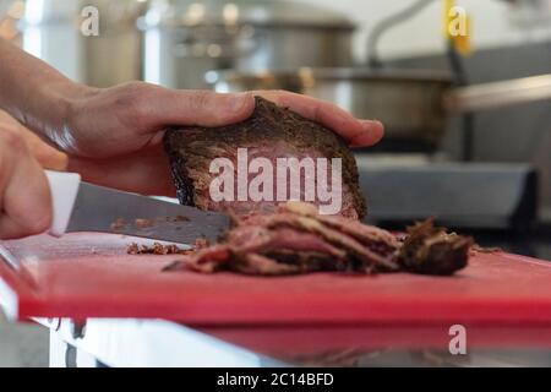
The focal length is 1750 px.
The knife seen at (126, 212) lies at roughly 100.9 cm from the camera.
